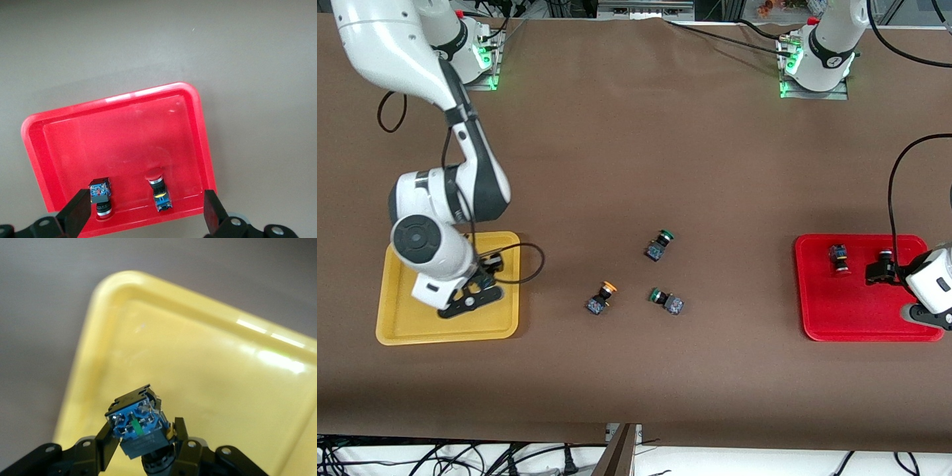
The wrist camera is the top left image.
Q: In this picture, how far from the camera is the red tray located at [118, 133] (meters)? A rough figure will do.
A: 0.38 m
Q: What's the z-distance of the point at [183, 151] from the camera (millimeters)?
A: 389 mm
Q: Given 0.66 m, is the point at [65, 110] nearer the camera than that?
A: yes
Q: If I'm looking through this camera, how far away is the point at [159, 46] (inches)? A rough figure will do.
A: 14 in
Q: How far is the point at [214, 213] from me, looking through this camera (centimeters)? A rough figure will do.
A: 12 cm
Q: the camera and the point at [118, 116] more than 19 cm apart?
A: yes
